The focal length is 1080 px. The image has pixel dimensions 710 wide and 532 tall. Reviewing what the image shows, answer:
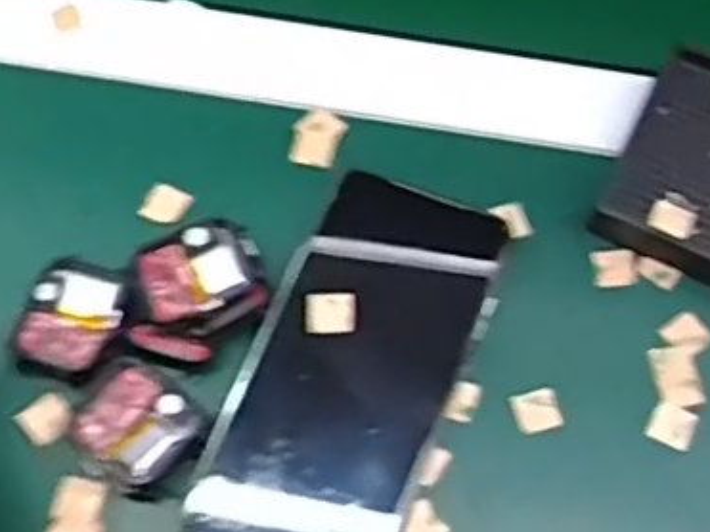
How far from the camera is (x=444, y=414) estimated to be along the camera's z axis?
1.380 ft

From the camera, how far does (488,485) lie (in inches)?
16.26

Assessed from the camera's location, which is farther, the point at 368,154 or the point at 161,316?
the point at 368,154

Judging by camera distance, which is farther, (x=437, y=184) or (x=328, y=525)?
(x=437, y=184)

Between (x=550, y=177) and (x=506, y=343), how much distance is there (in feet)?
0.26

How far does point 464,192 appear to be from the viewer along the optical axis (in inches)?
18.01

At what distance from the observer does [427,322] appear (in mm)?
425

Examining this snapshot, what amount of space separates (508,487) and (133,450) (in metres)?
0.14

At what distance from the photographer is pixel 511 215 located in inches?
17.47

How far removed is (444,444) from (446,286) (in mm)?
62

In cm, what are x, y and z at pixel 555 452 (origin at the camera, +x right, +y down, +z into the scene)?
(7.8, 7.2, 41.5)

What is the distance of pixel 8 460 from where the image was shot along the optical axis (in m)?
0.43

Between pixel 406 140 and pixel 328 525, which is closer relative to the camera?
pixel 328 525

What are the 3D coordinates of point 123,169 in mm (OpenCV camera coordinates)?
(-97, -41, 471)

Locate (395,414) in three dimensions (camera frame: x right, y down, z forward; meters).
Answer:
(0.016, 0.057, 0.418)

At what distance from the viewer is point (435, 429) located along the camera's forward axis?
0.42 metres

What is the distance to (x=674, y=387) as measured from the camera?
1.373 ft

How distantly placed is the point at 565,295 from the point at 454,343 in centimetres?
5.0

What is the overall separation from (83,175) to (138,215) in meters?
0.03

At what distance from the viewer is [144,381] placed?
41.6 cm

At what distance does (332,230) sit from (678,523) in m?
0.17
